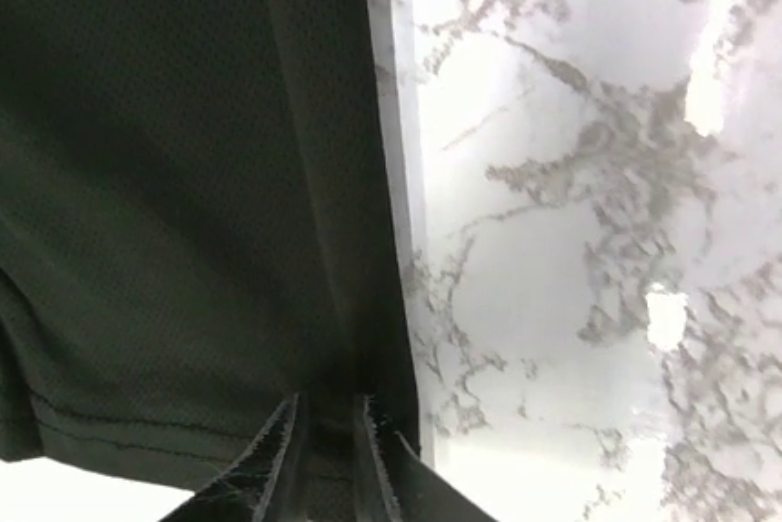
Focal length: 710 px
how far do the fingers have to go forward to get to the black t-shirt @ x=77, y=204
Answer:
around 0.031m
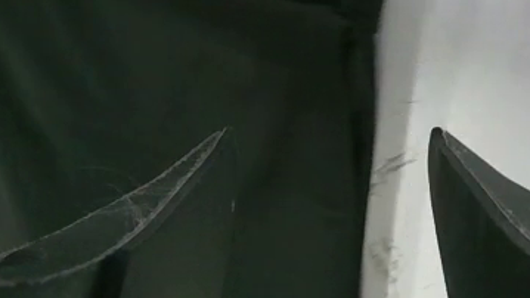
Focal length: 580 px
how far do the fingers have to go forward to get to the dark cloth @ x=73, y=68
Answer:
around 0.063m
